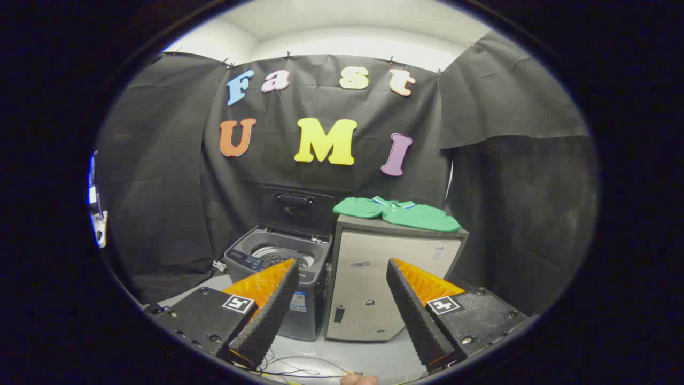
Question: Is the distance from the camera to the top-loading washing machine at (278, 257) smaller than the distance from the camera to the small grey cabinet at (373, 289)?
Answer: no

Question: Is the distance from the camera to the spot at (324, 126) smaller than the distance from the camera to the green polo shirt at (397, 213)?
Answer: no

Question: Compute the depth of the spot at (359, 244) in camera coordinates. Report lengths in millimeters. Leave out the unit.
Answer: 447

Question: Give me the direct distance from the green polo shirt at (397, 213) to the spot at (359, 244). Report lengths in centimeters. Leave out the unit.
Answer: 16.9

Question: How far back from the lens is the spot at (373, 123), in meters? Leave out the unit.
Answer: 0.974

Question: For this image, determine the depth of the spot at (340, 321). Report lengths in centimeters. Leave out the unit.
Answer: 57.7

